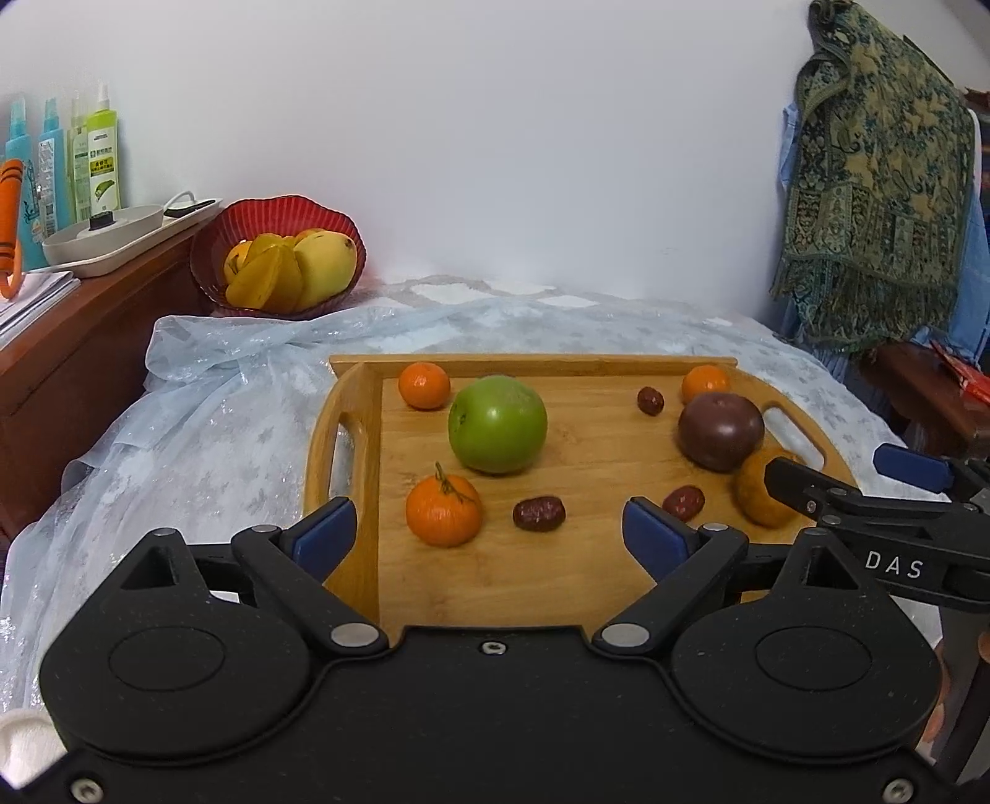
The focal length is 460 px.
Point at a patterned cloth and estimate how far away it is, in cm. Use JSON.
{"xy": [840, 261], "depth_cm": 56.3}
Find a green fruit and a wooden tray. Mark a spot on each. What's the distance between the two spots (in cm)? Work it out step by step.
Green fruit: pixel (496, 422), depth ≈ 25.7 cm
Wooden tray: pixel (606, 453), depth ≈ 31.6 cm
Offset in the image plane ≈ 8.2 cm
Depth offset = 31.6 − 25.7 = 5.9 cm
Distance = √(offset in the image plane² + depth offset²) = √(8.2² + 5.9²) = 10.1 cm
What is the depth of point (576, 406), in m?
0.360
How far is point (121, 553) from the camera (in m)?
0.204
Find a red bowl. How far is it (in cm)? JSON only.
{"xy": [283, 216], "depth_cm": 54.9}
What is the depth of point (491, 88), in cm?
55.1
